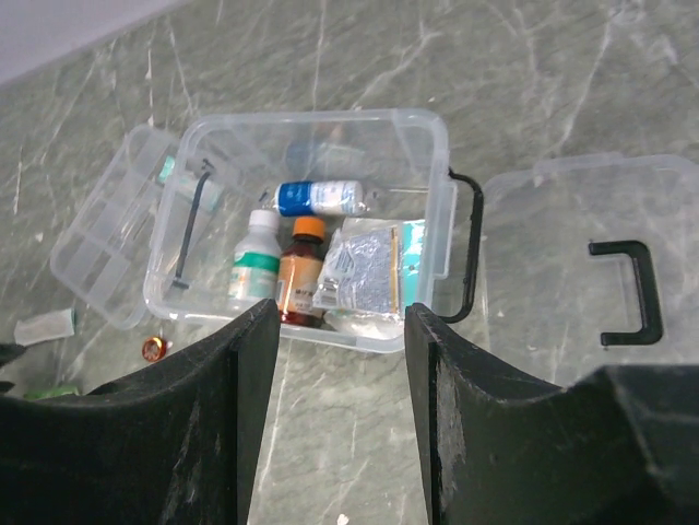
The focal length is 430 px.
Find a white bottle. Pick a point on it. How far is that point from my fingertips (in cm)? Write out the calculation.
Where the fingertips would meet: at (348, 308), depth ≈ 14.9 cm
White bottle: at (258, 252), depth ≈ 39.2 cm
Ahead = object depth − fingertip depth = 39.2 − 14.9 = 24.3 cm
Right of the fingertips ≈ -8.8 cm
Down from the fingertips ≈ -2.4 cm
Distance = √(ahead² + right² + down²) = √(24.3² + (-8.8)² + (-2.4)²) = 26.0 cm
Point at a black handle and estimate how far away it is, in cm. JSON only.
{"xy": [637, 251], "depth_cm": 32.0}
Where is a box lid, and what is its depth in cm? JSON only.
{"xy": [583, 230], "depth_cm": 35.6}
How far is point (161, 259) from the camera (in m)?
0.332
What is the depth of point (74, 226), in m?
0.524
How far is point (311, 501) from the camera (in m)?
0.367
